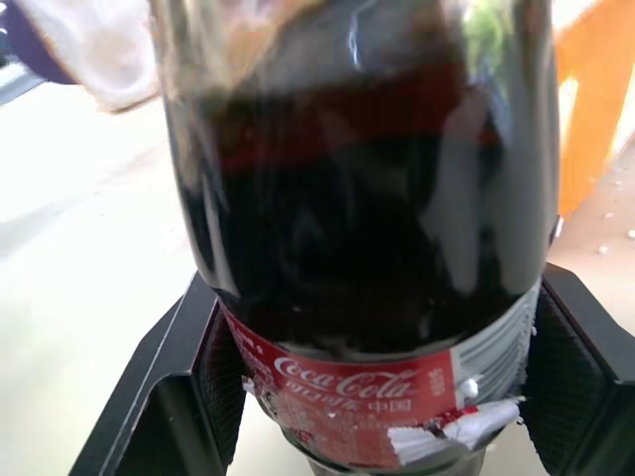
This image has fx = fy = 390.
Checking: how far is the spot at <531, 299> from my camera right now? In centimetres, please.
about 5.9cm
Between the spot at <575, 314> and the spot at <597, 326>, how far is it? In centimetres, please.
about 0.3cm
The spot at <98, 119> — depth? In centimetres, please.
about 43.4cm
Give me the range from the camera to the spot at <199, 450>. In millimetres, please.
about 63mm
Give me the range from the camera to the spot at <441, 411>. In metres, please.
about 0.057m
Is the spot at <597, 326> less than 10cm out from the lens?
yes
